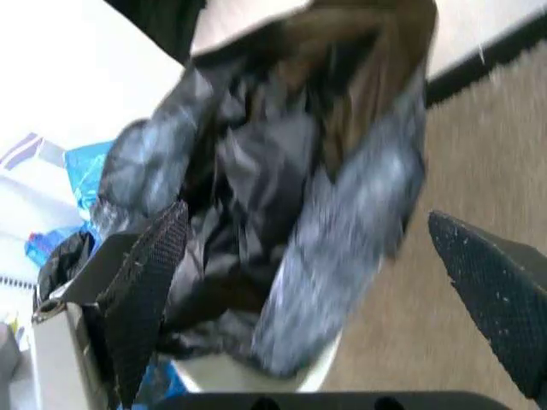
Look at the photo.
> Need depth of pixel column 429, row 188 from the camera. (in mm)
506 mm.
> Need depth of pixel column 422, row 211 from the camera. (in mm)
504 mm.
